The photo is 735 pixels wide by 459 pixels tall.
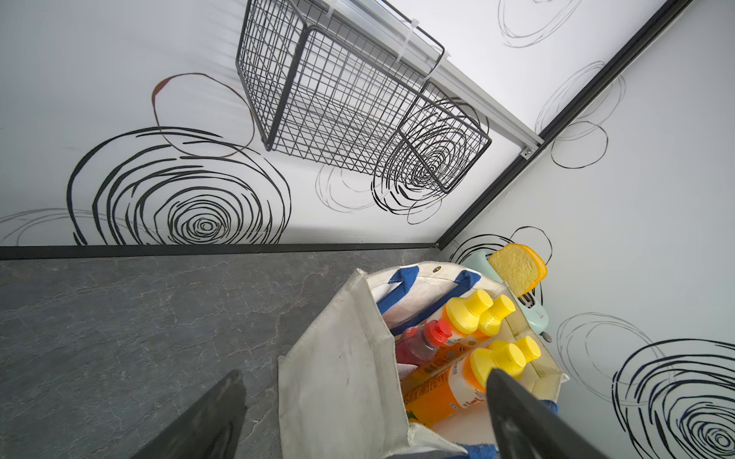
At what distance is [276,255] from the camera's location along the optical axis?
0.529 meters

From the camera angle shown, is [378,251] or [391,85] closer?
[391,85]

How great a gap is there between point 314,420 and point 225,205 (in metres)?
0.357

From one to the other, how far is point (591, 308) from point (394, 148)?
0.632m

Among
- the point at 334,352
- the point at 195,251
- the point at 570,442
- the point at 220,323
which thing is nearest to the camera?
the point at 570,442

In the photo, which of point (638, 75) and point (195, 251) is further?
point (638, 75)

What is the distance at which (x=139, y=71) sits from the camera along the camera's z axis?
0.954 feet

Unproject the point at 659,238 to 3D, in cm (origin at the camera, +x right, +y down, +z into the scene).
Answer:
(65.6, 1.3, 57.0)

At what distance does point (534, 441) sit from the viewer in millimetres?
68

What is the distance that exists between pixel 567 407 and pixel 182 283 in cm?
94.5

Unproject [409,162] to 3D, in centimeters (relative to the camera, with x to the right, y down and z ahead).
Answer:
(10.2, -15.2, 59.5)

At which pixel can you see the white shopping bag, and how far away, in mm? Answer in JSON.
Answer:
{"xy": [338, 358], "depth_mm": 279}

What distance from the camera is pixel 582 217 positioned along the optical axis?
2.205 feet

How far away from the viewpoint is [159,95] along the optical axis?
12.34 inches

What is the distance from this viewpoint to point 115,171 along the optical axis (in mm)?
349

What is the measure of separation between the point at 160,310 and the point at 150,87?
0.899ft

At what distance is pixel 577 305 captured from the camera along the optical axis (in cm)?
67.6

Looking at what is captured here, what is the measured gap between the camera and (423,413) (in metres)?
0.397
